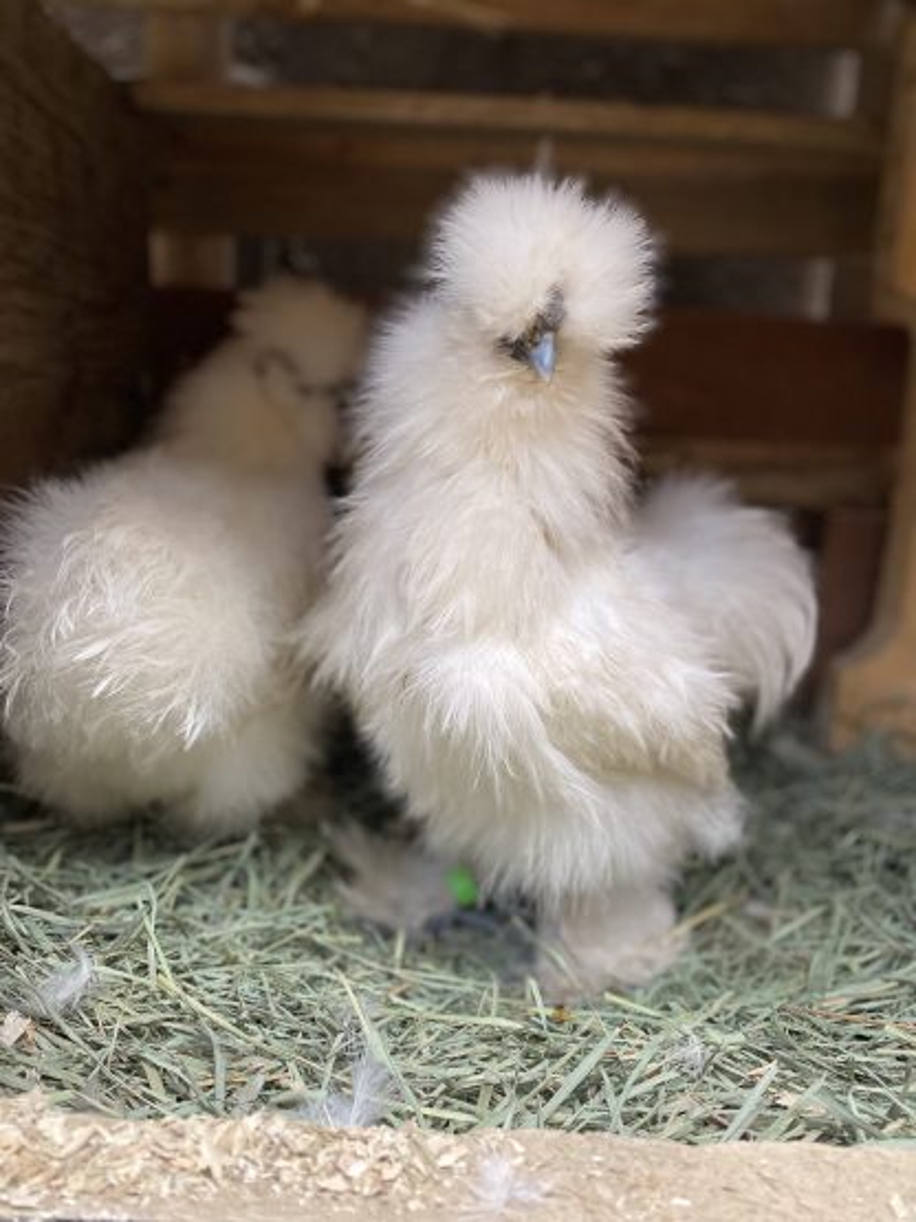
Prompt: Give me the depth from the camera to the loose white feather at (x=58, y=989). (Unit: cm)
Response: roughly 76 cm

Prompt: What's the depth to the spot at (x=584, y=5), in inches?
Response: roughly 40 in

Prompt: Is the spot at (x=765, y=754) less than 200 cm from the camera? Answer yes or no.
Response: yes

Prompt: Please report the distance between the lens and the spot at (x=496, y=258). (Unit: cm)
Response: roughly 77 cm

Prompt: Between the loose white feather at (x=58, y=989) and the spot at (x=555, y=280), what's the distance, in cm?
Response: roughly 35 cm

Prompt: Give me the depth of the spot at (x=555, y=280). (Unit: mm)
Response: roughly 767 mm

